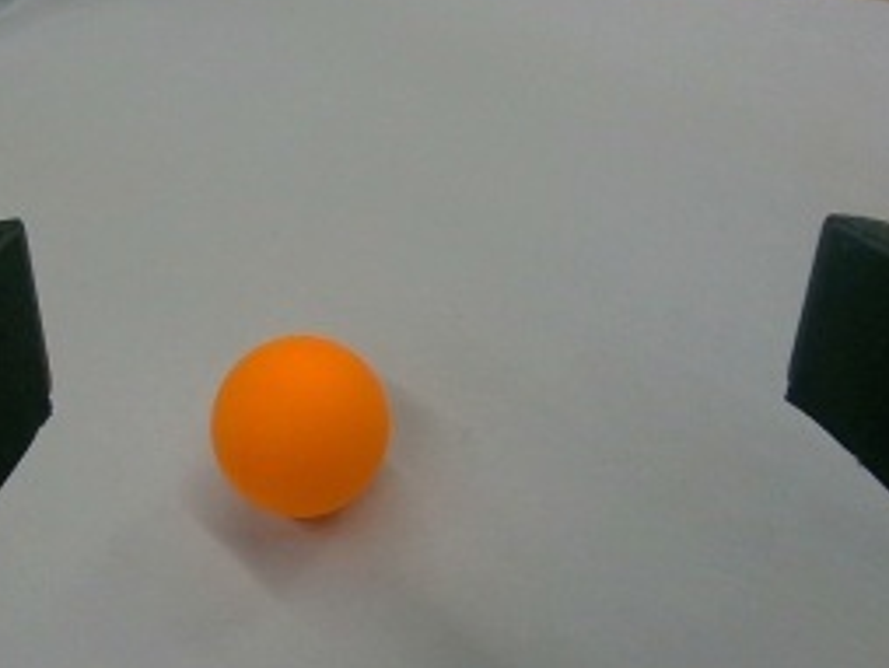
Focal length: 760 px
For my lab report, what is the width of the small orange ball in inches?
Answer: 1.5 inches
Depth reading at the small orange ball in inches?
Answer: 6.3 inches
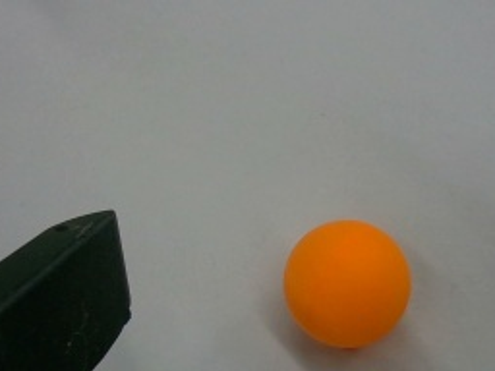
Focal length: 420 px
For my lab report, what is the width of the ball in inches?
Answer: 1.5 inches
Depth reading at the ball in inches?
Answer: 4.8 inches
